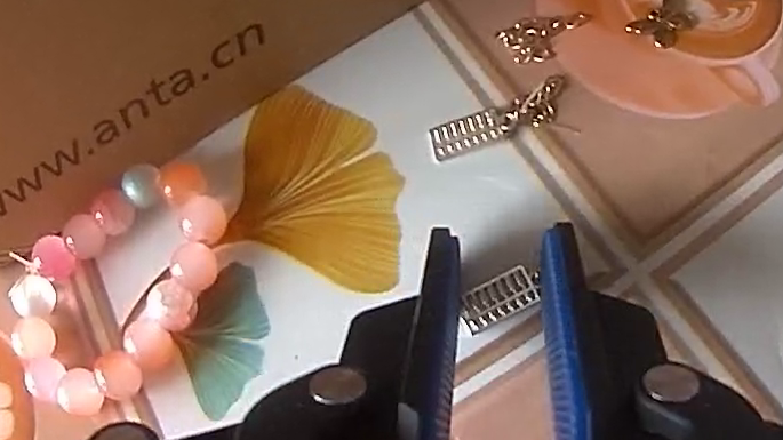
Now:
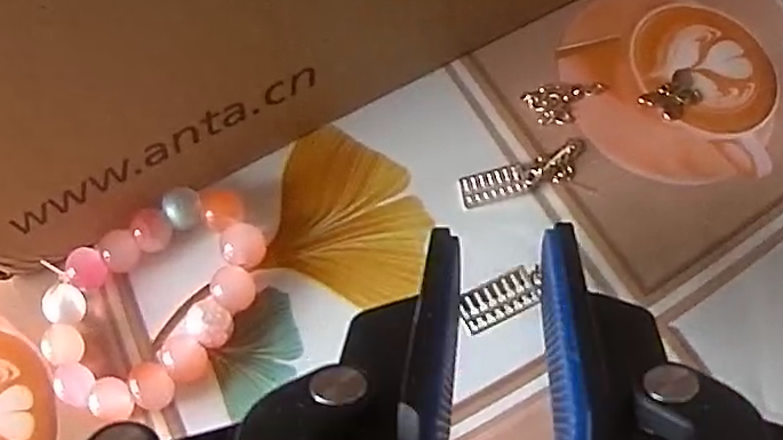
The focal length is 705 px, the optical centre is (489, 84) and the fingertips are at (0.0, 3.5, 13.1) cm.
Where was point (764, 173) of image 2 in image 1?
[771, 99]
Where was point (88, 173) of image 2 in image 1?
[39, 158]
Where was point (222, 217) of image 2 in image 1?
[181, 192]
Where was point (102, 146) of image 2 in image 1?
[48, 129]
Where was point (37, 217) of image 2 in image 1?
out of view
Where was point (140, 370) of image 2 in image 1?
[105, 359]
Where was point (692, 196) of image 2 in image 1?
[691, 129]
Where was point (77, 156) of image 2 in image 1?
[24, 141]
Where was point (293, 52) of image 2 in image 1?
[235, 8]
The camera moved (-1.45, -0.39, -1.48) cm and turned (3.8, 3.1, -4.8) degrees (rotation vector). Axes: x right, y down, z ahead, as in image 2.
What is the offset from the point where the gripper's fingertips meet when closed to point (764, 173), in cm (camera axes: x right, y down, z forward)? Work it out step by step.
Match in image 1: (771, 99)
Lens distortion: large, but it has little effect on this depth
Without the rotation = (771, 99) rotated by (-3.8, -3.1, 4.8) degrees = (725, 167)
Parallax in x = 725 - 764 = -39 px
Pixels from centre = 725 - 489 = 236 px
Depth = (focal length × move right - pixels from centre × move ahead) / parallax = (705 × (-1.45) - 236 × (-1.48)) / (-39) = (-1022.25 - (-349.28)) / (-39) = -672.97 / (-39) = 17.3 cm
Right of the camera ≈ 7.1 cm
Down from the camera ≈ 2.3 cm
Offset = (right, down, depth) - fingertips = (7.1, 2.3, 17.3) - (0.0, 3.5, 13.1) = (7.1, -1.2, 4.2) cm
Between the fingers? no
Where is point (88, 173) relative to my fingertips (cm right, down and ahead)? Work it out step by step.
Match in image 1: (39, 158)
Lens distortion: too large to triangulate
Estimated depth ≈ 12.8 cm
Right of the camera ≈ -8.3 cm
Down from the camera ≈ 1.8 cm
Offset = (right, down, depth) - fingertips = (-8.3, 1.8, 12.8) - (0.0, 3.5, 13.1) = (-8.3, -1.7, -0.3) cm
Between the fingers? no
